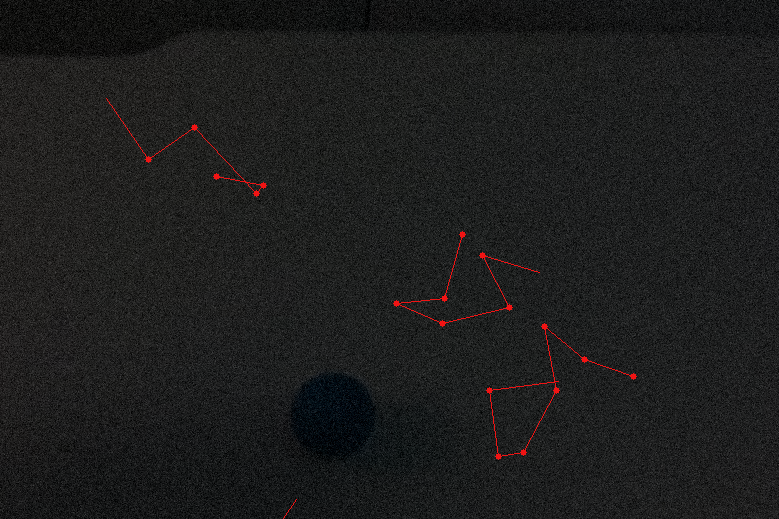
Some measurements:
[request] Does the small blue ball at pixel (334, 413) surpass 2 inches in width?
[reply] no
